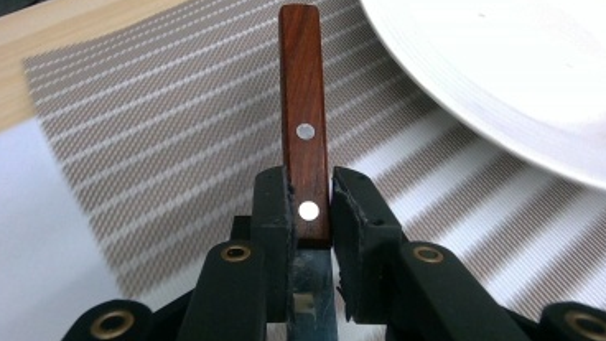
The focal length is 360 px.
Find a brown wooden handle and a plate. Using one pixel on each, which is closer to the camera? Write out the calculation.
Brown wooden handle: pixel (298, 17), depth ≈ 12.1 cm
Plate: pixel (509, 45), depth ≈ 18.7 cm
Compare the depths: 12.1 < 18.7
Closer to the camera: brown wooden handle
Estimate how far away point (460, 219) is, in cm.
14.7
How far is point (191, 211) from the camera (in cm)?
14.0
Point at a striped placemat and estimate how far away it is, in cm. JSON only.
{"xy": [155, 96], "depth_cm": 16.2}
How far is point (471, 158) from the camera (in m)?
0.16
